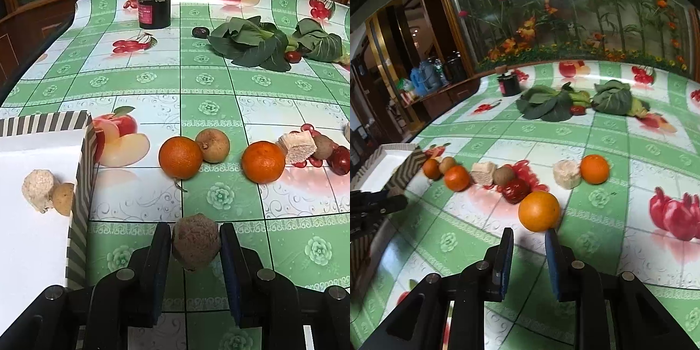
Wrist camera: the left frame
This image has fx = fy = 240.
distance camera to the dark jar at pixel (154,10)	32.7 cm.
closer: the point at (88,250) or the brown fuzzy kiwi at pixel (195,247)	The brown fuzzy kiwi at pixel (195,247).
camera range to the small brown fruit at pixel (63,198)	14.6 cm.
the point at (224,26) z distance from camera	30.3 cm.
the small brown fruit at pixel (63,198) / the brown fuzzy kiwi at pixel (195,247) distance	9.4 cm.
